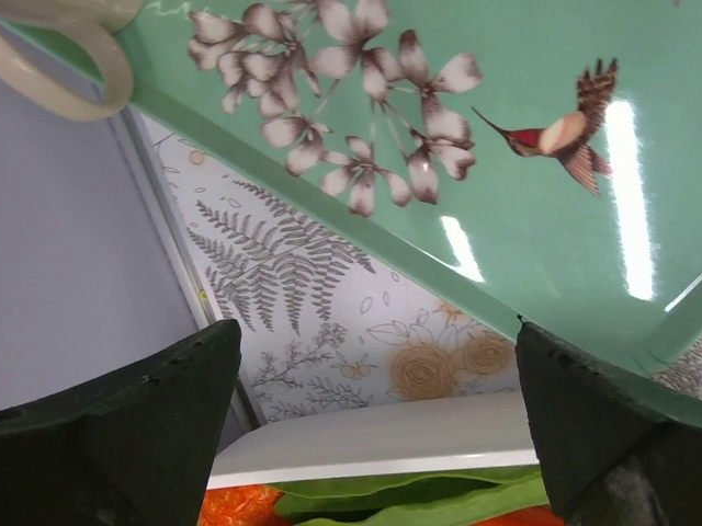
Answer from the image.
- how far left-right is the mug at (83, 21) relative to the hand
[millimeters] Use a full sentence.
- The lateral shift required before the jaws line up with the mug at (83, 21) is 143 millimeters left.
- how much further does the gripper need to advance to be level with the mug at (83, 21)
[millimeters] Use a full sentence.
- The forward distance from the fingertips along the approach axis to the mug at (83, 21) is 156 millimeters.
